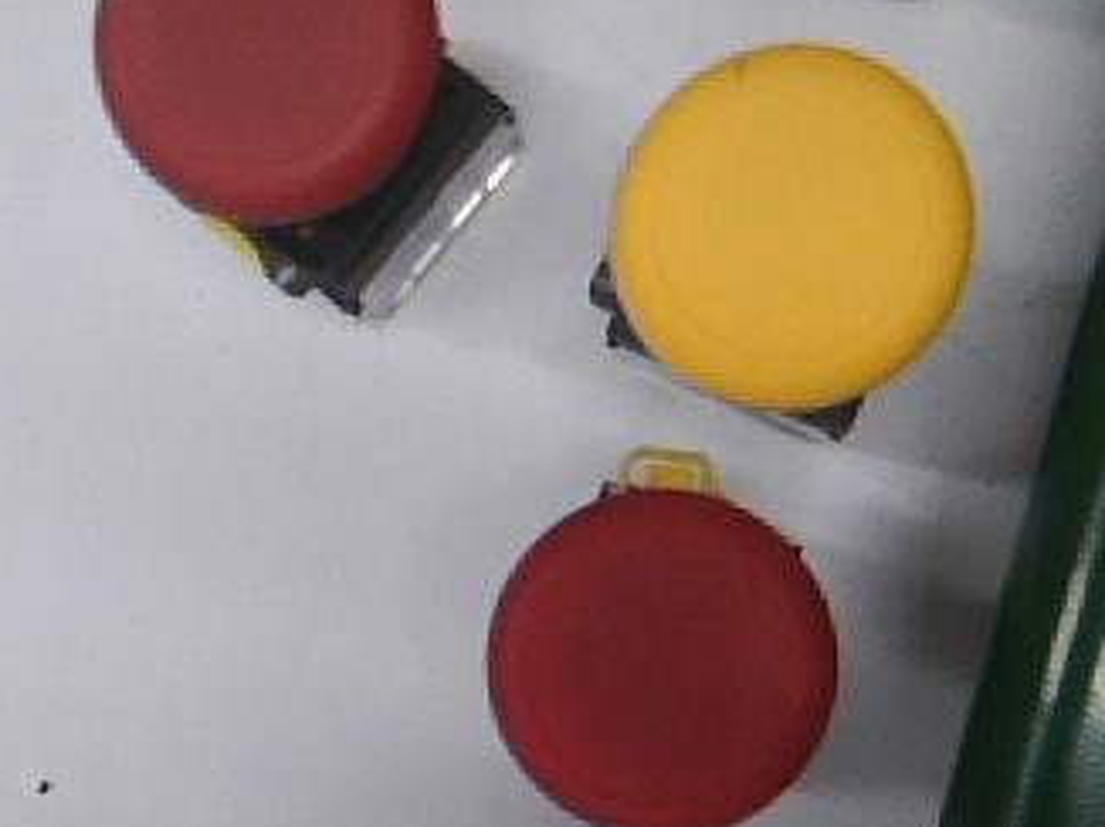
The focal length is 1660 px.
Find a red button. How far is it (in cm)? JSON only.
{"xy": [662, 655], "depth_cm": 18.0}
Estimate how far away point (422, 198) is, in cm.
22.5
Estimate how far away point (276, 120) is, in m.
0.182
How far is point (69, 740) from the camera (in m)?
0.266
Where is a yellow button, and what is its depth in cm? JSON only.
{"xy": [788, 225], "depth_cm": 17.7}
